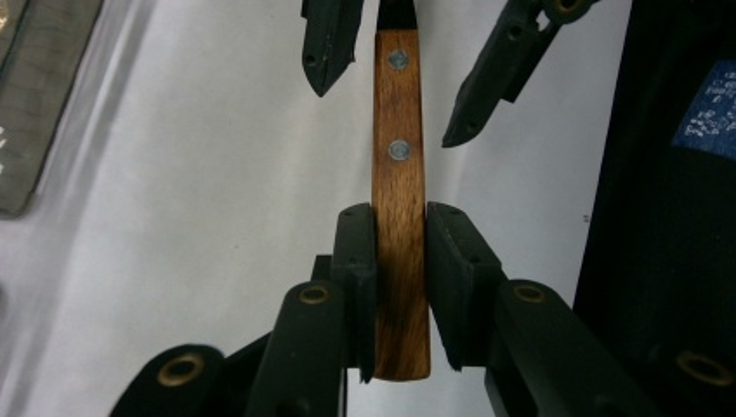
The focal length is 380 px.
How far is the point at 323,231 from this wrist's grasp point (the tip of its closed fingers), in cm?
5.7

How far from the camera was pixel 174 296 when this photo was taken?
16.2 cm

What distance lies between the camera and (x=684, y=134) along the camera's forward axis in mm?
185

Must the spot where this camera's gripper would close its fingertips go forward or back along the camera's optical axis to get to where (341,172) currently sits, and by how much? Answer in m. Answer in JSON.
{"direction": "forward", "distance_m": 0.053}

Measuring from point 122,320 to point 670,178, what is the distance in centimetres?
26.3

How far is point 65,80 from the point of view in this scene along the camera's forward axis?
0.554 ft

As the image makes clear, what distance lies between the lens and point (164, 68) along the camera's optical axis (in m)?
0.176

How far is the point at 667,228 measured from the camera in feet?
0.586

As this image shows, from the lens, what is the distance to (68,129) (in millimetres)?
174

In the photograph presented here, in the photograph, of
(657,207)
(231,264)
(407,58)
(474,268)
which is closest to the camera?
(474,268)

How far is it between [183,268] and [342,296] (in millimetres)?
124

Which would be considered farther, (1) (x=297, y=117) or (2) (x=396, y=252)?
(1) (x=297, y=117)

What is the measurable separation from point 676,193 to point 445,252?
0.168 metres

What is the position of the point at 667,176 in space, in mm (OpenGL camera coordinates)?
(147, 16, -184)

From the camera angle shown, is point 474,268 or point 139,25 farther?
point 139,25

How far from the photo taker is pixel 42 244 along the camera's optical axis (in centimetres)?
16.7

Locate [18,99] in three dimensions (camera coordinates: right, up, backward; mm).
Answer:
(-141, 44, -151)

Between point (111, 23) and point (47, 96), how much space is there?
47 mm

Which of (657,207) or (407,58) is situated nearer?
(407,58)

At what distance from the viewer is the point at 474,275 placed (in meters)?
0.068

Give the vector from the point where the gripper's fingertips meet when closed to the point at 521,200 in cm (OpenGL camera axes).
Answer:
(5.6, 1.1, -4.8)

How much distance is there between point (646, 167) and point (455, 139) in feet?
0.456

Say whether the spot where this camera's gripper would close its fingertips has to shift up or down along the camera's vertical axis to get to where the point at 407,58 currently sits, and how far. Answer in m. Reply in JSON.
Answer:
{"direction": "up", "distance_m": 0.044}

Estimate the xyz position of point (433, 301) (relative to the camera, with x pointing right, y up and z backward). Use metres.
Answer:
(0.015, -0.021, -0.086)

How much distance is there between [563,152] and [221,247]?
15.5cm

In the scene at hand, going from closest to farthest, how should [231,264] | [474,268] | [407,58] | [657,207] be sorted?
[474,268] < [407,58] < [231,264] < [657,207]

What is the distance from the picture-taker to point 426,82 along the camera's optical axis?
0.559 feet
